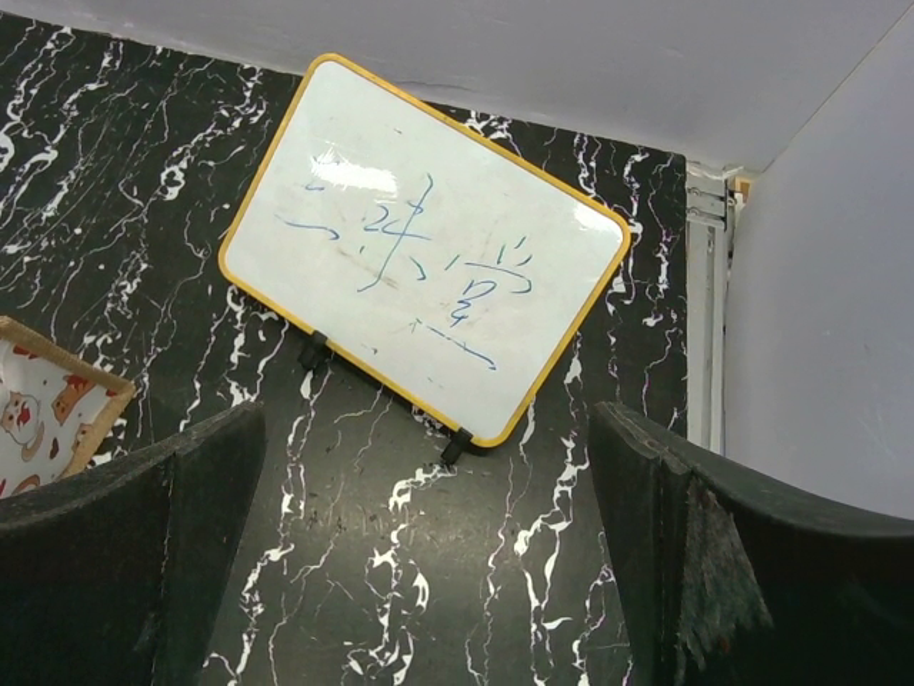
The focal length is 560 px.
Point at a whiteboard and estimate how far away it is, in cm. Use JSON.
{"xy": [449, 267], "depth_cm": 45.1}
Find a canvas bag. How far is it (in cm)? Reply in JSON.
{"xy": [62, 403], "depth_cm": 40.8}
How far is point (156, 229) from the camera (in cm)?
53.6
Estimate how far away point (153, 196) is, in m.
0.551
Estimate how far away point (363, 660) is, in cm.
41.0
